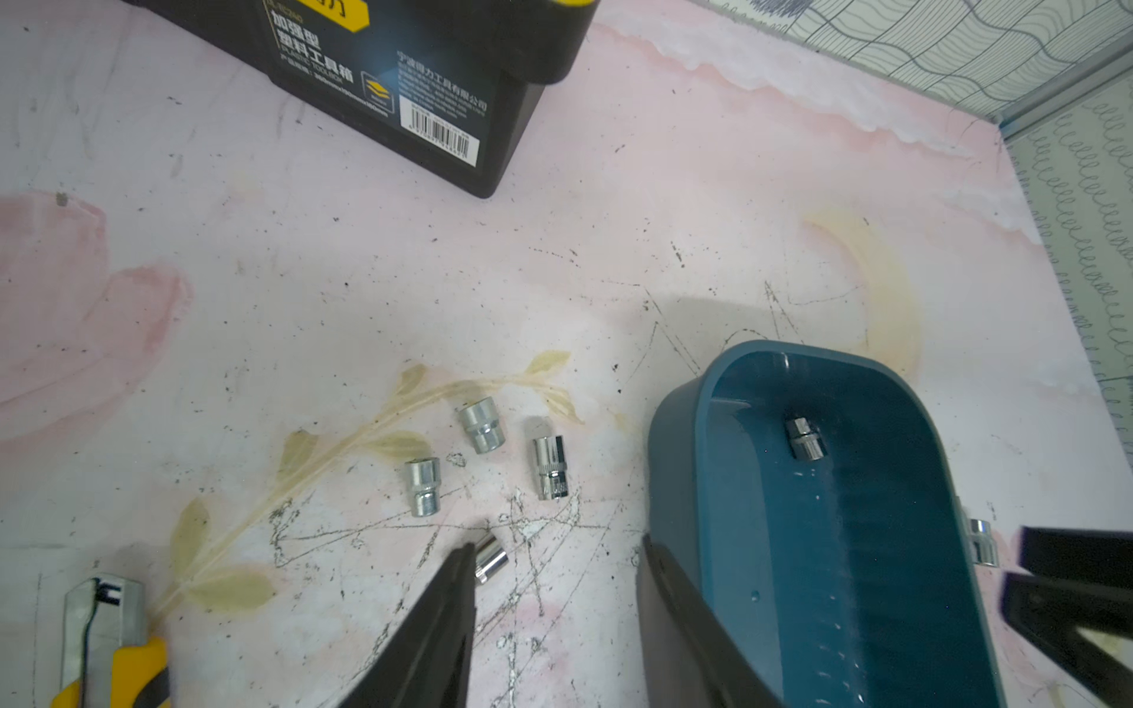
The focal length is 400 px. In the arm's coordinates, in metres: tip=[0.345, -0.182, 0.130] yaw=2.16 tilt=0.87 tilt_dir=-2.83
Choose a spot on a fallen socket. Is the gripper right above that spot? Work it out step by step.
Fallen socket: at (490, 560)
Spot straight below the gripper: (488, 537)
Offset right in the image ≈ 0.001 m
Offset up in the image ≈ -0.010 m
Image right, in the arm's axes = (cos(yaw), sin(yaw)) = (cos(2.16), sin(2.16)) = (-0.556, 0.831)
Image up, in the arm's axes = (-sin(yaw), cos(yaw)) = (-0.831, -0.556)
Move = offset right · image right + offset up · image up = 0.001 · (-0.556, 0.831) + (-0.010) · (-0.831, -0.556) = (0.008, 0.006) m
Goal = tip + move = (0.345, -0.182) + (0.008, 0.006) = (0.353, -0.176) m
Length of the move = √(0.008² + 0.006²) = 0.010 m
Lined up (within 0.02 m)? 0.010 < 0.02, so yes
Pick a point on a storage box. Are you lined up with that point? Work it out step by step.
Storage box: at (827, 551)
Spot straight below the gripper: (488, 537)
Offset right in the image ≈ 0.213 m
Offset up in the image ≈ -0.012 m
Image right, in the arm's axes = (cos(yaw), sin(yaw)) = (cos(2.16), sin(2.16)) = (-0.556, 0.831)
Image up, in the arm's axes = (-sin(yaw), cos(yaw)) = (-0.831, -0.556)
Move = offset right · image right + offset up · image up = 0.213 · (-0.556, 0.831) + (-0.012) · (-0.831, -0.556) = (-0.108, 0.184) m
Goal = tip + move = (0.345, -0.182) + (-0.108, 0.184) = (0.237, 0.002) m
Length of the move = √((-0.108)² + 0.184²) = 0.213 m
Lined up (within 0.02 m)? 0.213 ≥ 0.02, so no
